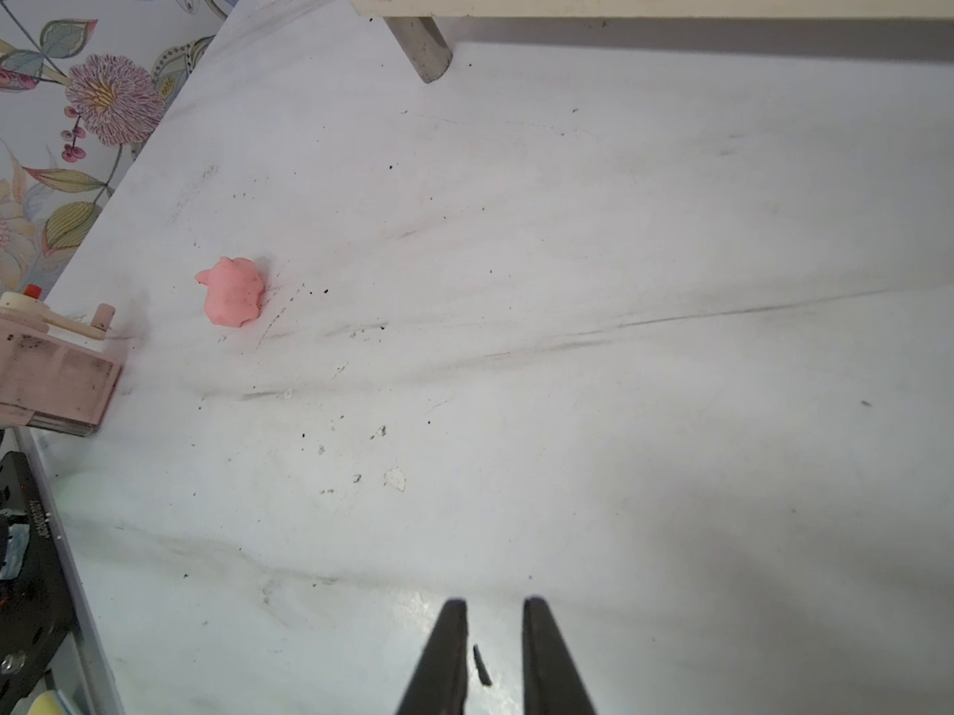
Please state the horizontal and vertical adjustment that aligns the gripper's axis with the pink plastic pig. left by 15.6 centimetres and up by 0.3 centimetres
Measure the sideways offset of the pale pink hand-crank gadget from the jaws. left by 31.5 centimetres
What distance along the pointing axis separates the jaws from the pale pink hand-crank gadget? 20.3 centimetres
how far ahead of the gripper tips is the pink plastic pig along its axis 21.6 centimetres
